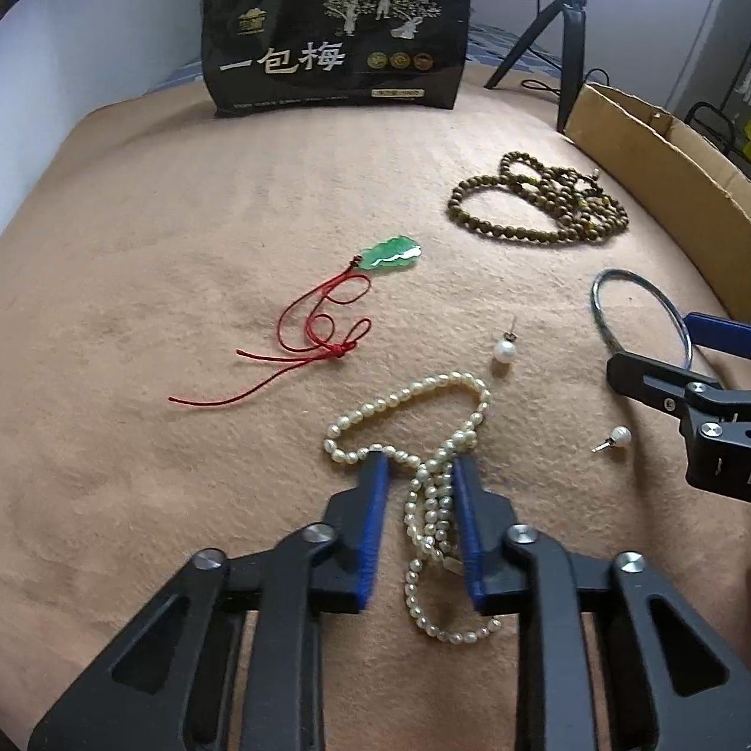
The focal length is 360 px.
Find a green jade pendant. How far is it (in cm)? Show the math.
Position in the image: (392, 255)
Endpoints: (360, 260), (421, 249)
Apparent size = √((421 − 360)² + (260 − 249)²) = 62 px
True size ≈ 2.9 cm
Distance = focal length × true size ÷ apparent size = 360 × 2.9 ÷ 62 = 16.8 cm
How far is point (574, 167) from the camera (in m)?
0.241
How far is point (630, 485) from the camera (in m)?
0.124
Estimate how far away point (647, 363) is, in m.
0.127
